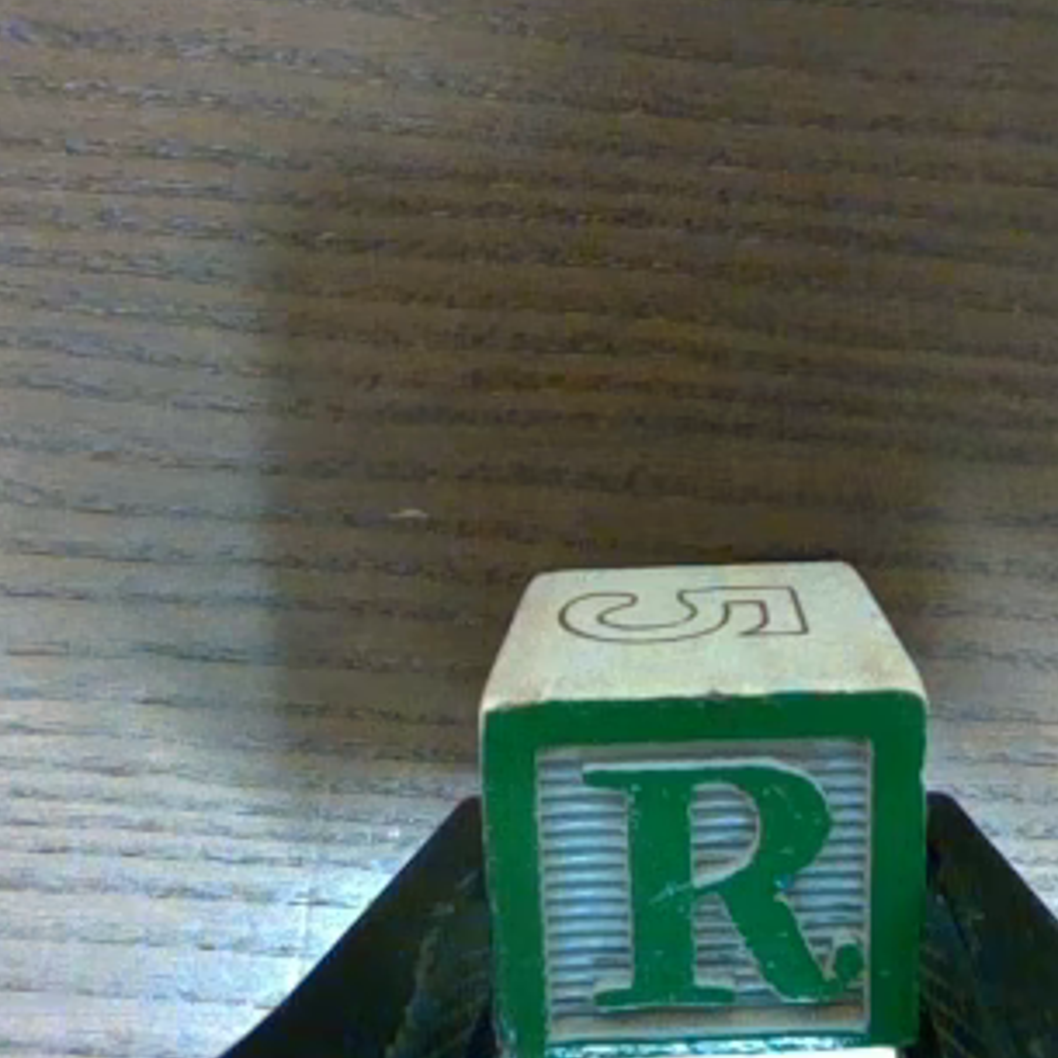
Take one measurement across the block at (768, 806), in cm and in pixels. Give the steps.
True size ~ 2.8 cm
Endpoints: (487, 821), (920, 799)
Size in pixels = sqrt((920 - 487)**2 + (821 - 799)**2) = 434 px
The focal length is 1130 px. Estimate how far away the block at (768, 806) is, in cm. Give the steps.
Depth = focal length * true size / size in pixels = 1130 * 2.8 / 434 = 7.3 cm
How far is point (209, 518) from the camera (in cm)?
10.0
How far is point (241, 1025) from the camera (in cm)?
11.0
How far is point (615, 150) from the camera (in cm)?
9.7
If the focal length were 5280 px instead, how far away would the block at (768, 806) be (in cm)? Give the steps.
Depth = focal length * true size / size in pixels = 5280 * 2.8 / 434 = 34.1 cm
